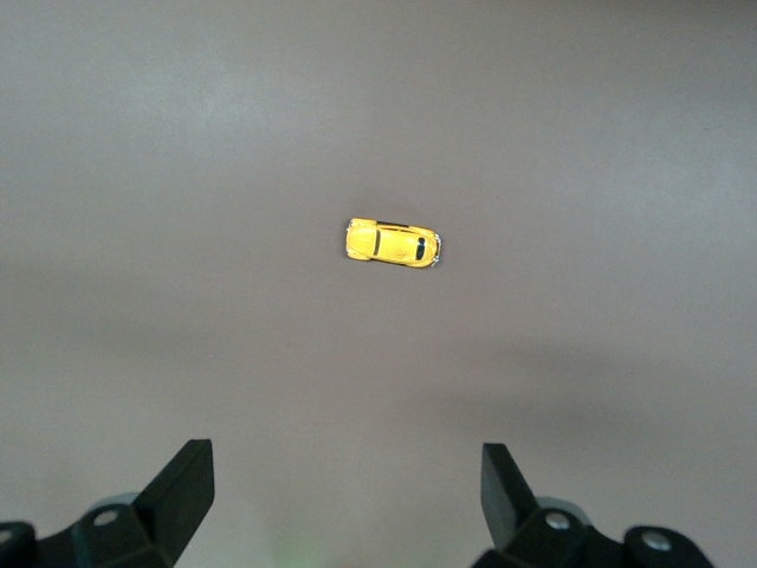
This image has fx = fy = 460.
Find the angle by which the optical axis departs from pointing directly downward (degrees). Around 10°.
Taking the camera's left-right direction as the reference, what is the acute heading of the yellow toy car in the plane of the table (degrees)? Around 7°.
